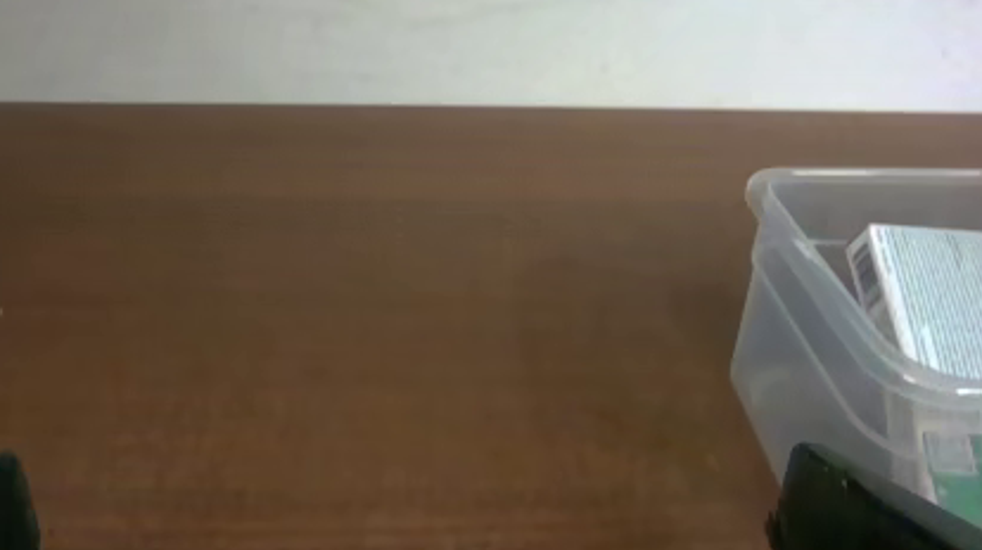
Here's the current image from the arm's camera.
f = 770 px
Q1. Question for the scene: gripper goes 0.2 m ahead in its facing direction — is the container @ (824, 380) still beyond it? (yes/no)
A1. No.

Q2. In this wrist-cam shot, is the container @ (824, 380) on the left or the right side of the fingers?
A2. Right.

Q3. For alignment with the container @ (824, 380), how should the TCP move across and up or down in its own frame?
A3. Right by 0.137 m, down by 0.088 m.

